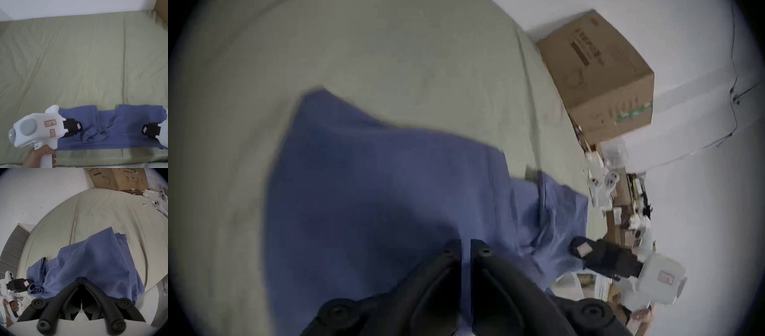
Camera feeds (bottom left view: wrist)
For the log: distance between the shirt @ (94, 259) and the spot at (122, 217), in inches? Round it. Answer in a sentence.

From the shirt @ (94, 259) to the spot at (122, 217) it is 8 inches.

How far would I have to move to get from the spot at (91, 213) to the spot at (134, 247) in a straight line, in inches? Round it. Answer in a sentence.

Going straight from the spot at (91, 213) to the spot at (134, 247) covers 9 inches.

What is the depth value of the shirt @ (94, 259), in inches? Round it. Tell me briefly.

The depth of the shirt @ (94, 259) is 5 inches.

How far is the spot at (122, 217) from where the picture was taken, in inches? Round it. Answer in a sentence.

In camera coordinates, the spot at (122, 217) has a depth of 7 inches.

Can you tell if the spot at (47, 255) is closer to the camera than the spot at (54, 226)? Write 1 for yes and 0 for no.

1

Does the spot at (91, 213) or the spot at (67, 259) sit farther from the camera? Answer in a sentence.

From the camera's viewpoint, the farther of the spot at (91, 213) and the spot at (67, 259) is the spot at (91, 213).

